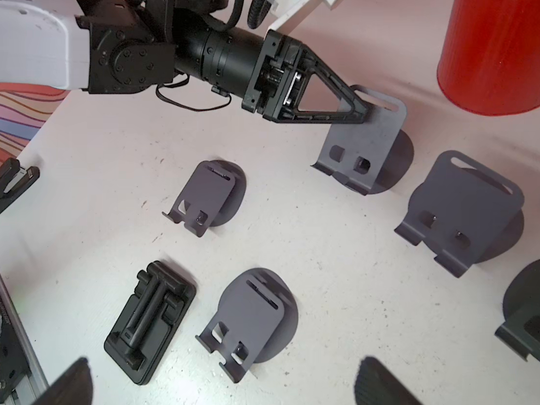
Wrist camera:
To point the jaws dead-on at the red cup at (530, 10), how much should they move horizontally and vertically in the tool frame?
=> Right 22 centimeters / up 9 centimeters.
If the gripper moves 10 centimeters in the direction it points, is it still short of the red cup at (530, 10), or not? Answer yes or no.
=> Yes.
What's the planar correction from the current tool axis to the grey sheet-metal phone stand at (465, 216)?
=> Right 18 centimeters / down 4 centimeters.
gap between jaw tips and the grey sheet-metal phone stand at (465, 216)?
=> 25 centimeters.
